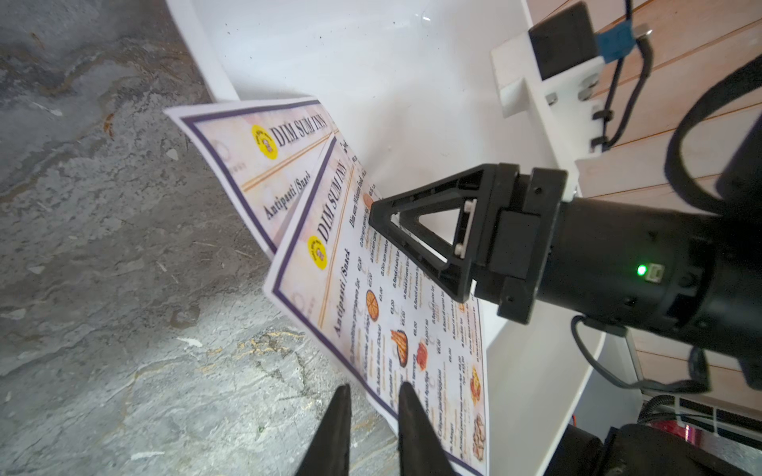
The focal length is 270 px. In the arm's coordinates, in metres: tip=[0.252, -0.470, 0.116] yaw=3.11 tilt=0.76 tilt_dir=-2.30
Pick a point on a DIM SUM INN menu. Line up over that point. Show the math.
DIM SUM INN menu: at (395, 333)
Spot straight below the gripper: (363, 386)
Offset right in the picture ≈ 0.028 m
Offset up in the picture ≈ 0.012 m
Picture right, in the arm's axes = (cos(yaw), sin(yaw)) = (cos(3.11), sin(3.11)) = (-1.000, 0.032)
Picture up, in the arm's axes = (-sin(yaw), cos(yaw)) = (-0.032, -1.000)
Move = offset right × picture right + offset up × picture up = 0.028 × (-1.000, 0.032) + 0.012 × (-0.032, -1.000) = (-0.028, -0.011) m
Goal = tip + move = (0.252, -0.470) + (-0.028, -0.011) = (0.224, -0.481) m
Length of the move = √((-0.028)² + (-0.011)²) = 0.030 m
Lined up before moving (within 0.02 m)? 0.030 ≥ 0.02, so no
